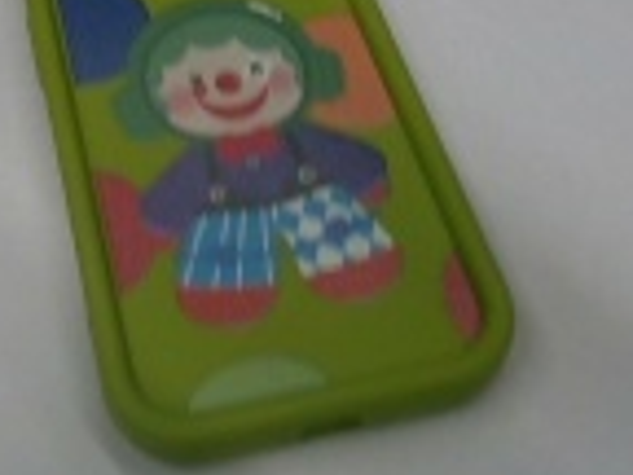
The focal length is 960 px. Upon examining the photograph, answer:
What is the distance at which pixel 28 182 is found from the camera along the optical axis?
0.641 feet

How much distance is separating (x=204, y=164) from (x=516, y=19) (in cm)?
8.4

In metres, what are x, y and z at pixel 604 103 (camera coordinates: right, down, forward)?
(0.059, -0.029, 0.218)

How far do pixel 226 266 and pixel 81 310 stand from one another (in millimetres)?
30

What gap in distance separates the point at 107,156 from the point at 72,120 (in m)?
0.011

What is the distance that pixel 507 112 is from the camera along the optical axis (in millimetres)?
215

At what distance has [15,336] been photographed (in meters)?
0.180

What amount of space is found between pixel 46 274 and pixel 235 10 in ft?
0.233

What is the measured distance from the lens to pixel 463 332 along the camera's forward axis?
181mm

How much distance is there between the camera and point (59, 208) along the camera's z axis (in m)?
0.193

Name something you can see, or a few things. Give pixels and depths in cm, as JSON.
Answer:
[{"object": "case", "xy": [243, 134], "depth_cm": 19.4}]

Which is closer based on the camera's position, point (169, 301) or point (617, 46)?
point (169, 301)

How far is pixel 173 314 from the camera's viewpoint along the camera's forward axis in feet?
0.575

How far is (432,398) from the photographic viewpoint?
0.580ft

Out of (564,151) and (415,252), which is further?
(564,151)

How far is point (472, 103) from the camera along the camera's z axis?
8.47 inches

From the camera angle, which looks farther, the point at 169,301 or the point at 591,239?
the point at 591,239

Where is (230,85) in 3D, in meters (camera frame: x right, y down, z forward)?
(-0.018, -0.032, 0.199)
